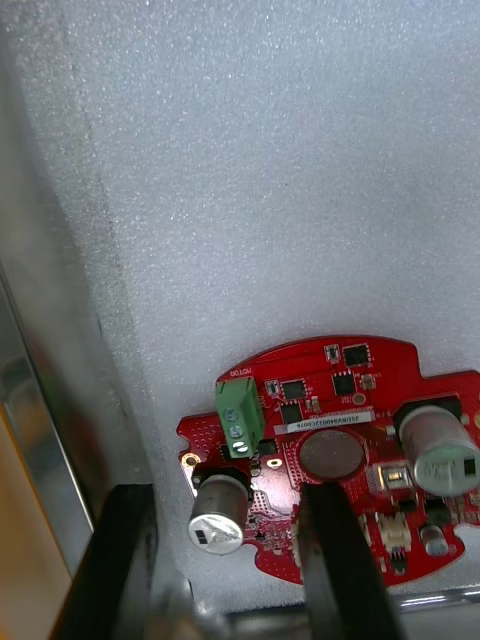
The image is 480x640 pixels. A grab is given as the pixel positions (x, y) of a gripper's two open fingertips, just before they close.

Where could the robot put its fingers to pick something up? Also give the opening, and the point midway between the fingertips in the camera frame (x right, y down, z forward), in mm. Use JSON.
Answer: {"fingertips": [[181, 423], [300, 401]], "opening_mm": 34, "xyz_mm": [3, 29, 109]}

